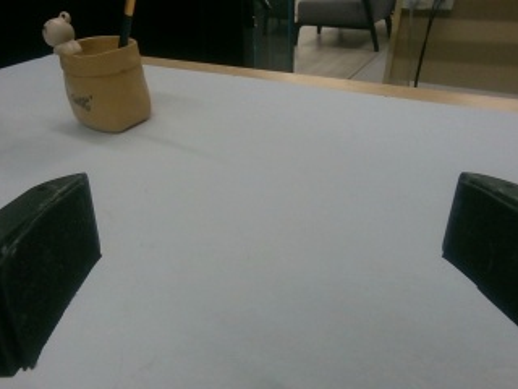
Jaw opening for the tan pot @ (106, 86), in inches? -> The tan pot @ (106, 86): about 3.0 in.
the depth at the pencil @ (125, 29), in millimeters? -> 315 mm.
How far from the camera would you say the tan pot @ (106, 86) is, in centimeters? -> It's roughly 32.6 cm from the lens.
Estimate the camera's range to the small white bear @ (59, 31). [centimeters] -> Approximately 31.8 cm.
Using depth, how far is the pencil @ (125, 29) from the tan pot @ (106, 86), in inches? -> I get 2.1 in.
